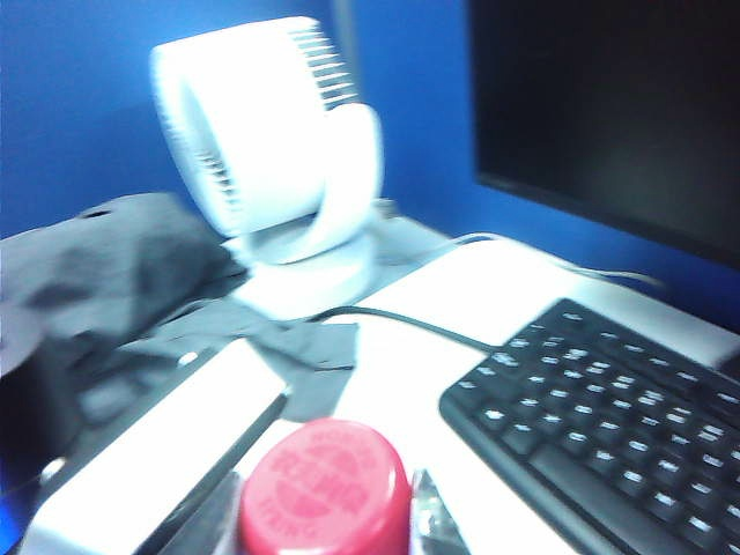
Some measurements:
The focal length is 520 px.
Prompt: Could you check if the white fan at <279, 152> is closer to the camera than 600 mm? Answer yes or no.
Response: Yes.

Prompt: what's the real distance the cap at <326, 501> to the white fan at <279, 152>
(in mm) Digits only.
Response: 416

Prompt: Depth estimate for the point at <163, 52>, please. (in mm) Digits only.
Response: 483

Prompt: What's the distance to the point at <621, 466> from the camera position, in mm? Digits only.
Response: 309

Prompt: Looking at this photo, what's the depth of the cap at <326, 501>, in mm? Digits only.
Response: 85

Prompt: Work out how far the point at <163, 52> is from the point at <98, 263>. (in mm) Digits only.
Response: 203

